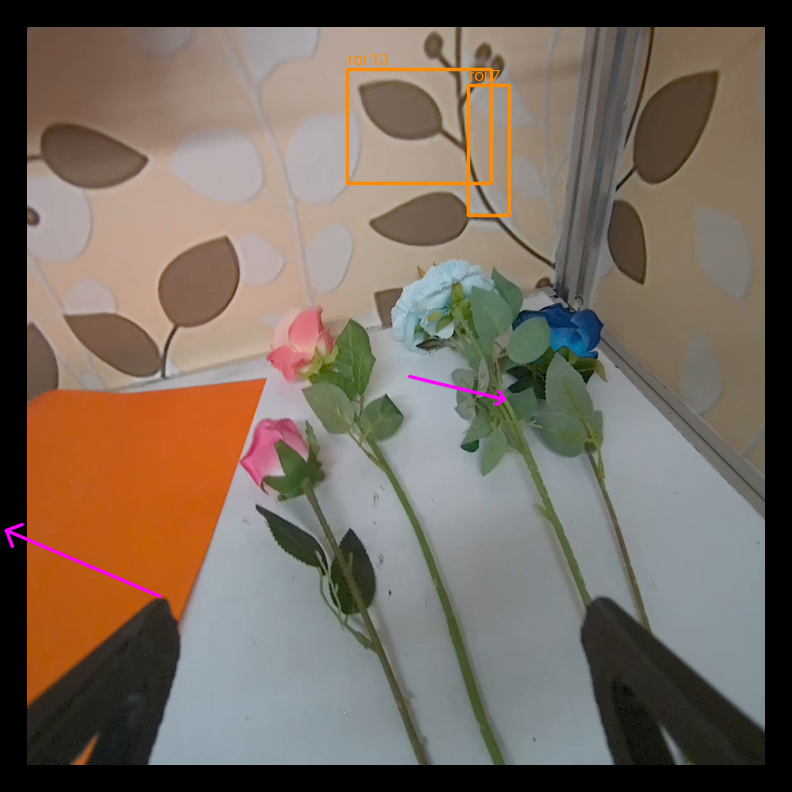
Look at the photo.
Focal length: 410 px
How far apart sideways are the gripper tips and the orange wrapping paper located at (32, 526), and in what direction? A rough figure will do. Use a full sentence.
The side offset from the fingertips to the orange wrapping paper located at (32, 526) works out to 28 centimeters to the left.
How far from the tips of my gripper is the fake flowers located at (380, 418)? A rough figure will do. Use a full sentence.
The fake flowers located at (380, 418) sits 26 centimeters from the gripper's fingertips.
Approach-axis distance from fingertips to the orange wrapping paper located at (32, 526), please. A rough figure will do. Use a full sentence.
Measured along the approach axis, the fingertips are short of the orange wrapping paper located at (32, 526) by 20 centimeters.
